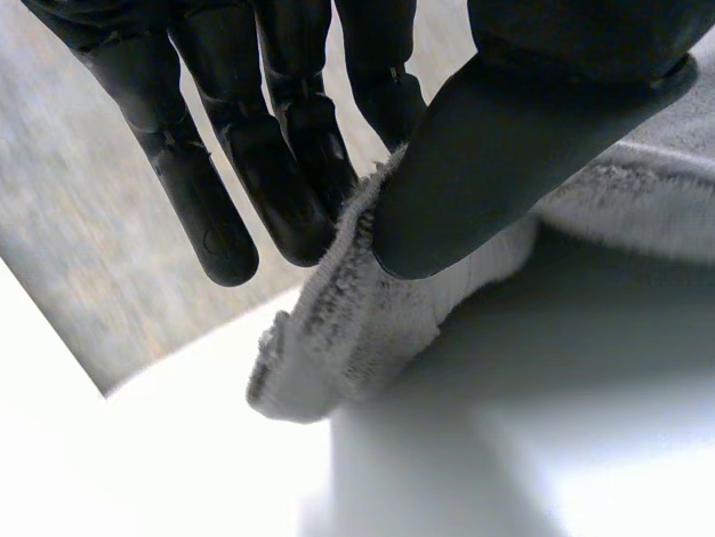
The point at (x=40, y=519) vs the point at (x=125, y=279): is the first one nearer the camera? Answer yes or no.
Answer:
yes
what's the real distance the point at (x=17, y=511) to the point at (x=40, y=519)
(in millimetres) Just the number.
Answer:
54
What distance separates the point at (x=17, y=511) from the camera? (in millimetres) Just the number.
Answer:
377
